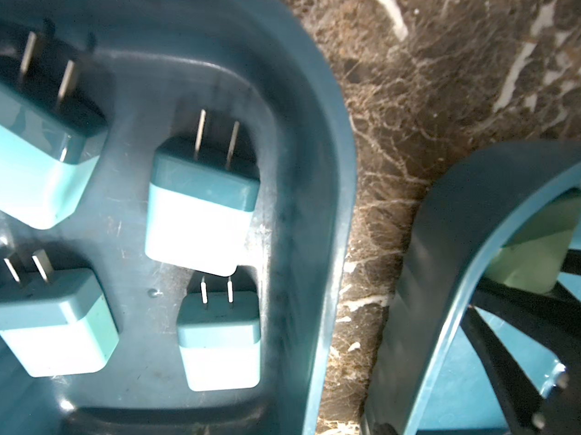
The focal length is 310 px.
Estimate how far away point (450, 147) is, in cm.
14.6
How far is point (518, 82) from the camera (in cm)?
13.5
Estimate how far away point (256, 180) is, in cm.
12.2
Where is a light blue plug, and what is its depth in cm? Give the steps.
Location: (206, 183)
Endpoints: (151, 178), (255, 204)
Apparent span = sqrt((255 - 151)^2 + (204 - 178)^2) = 107 px
True span ≈ 4.0 cm
Depth = focal length * true span / apparent span = 310 * 4.0 / 107 = 11.6 cm
